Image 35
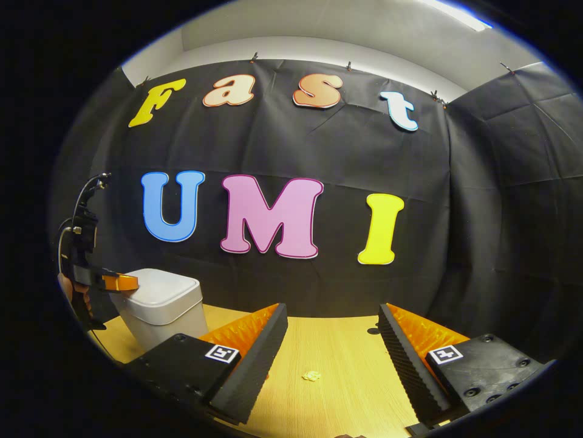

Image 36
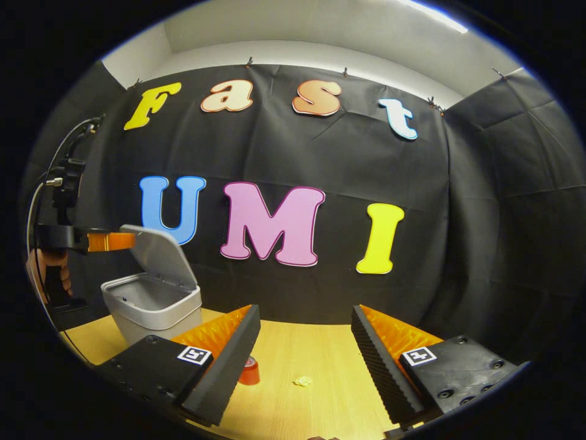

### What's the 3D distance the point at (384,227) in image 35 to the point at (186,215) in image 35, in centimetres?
It's about 78cm.

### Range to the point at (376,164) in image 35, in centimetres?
It's 68cm away.

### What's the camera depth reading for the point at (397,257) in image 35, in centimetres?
Depth: 71cm.

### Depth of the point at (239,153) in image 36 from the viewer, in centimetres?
Close to 67cm.

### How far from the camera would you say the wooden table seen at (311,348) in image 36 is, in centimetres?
I'd say 54cm.

